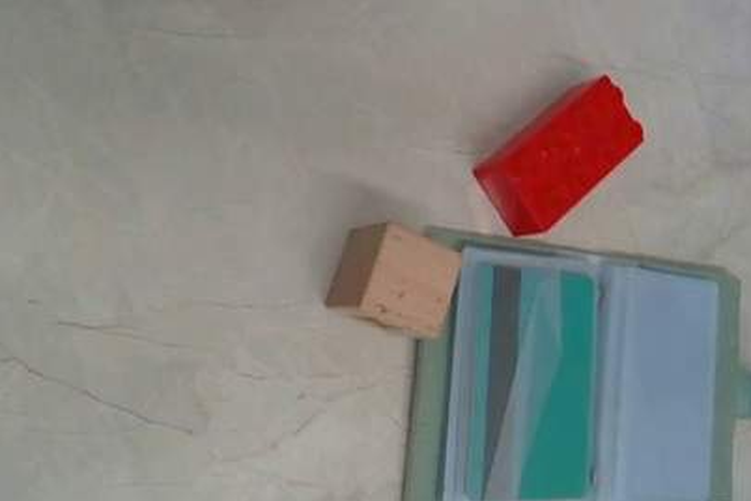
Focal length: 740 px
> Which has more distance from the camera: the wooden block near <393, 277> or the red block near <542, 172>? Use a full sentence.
Of the two, the red block near <542, 172> and the wooden block near <393, 277>, the farther is the red block.
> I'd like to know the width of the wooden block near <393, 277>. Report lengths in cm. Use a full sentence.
The wooden block near <393, 277> is roughly 4.0 cm across.
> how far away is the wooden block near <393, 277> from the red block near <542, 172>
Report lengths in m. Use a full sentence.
Measured point to point, the red block near <542, 172> and the wooden block near <393, 277> are 0.078 m apart.
